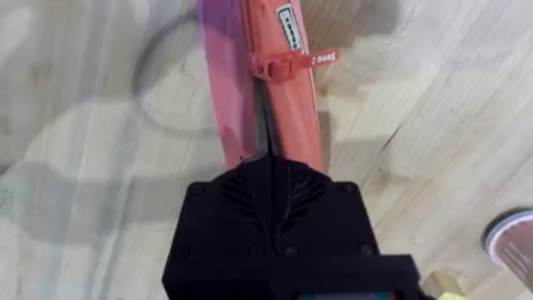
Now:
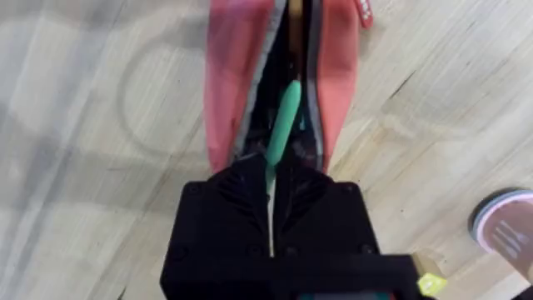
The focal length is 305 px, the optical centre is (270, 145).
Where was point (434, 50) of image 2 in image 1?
[417, 104]
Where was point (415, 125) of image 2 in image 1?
[412, 166]
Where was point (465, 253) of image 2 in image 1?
[484, 268]
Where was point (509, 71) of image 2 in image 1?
[494, 110]
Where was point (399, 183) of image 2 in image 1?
[406, 215]
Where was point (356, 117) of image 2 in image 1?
[355, 166]
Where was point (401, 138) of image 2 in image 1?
[401, 179]
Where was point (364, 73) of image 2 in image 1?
[356, 131]
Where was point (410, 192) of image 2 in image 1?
[418, 221]
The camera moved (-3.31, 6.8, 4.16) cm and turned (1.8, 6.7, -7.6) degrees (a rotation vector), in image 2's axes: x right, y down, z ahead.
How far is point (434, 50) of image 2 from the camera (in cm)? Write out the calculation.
Match in image 1: (417, 104)
Lens distortion: small
Without the rotation = (417, 104) rotated by (-1.8, -6.7, 7.6) degrees = (378, 132)
Parallax in y = 132 - 50 = 82 px
Pixels from centre = 132 - 145 = -13 px
Depth = (focal length * move down - pixels from centre * move ahead) / parallax = (305 * 6.8 - (-13) * 4.16) / 82 = (2074 - (-54.08)) / 82 = 2128.08 / 82 = 26.0 cm
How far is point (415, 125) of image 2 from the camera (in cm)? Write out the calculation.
Match in image 1: (412, 166)
Lens distortion: small
Without the rotation = (412, 166) rotated by (-1.8, -6.7, 7.6) degrees = (367, 190)
Parallax in y = 190 - 125 = 65 px
Pixels from centre = 190 - 145 = 45 px
Depth = (focal length * move down - pixels from centre * move ahead) / parallax = (305 * 6.8 - 45 * 4.16) / 65 = (2074 - 187.2) / 65 = 1886.8 / 65 = 29.0 cm
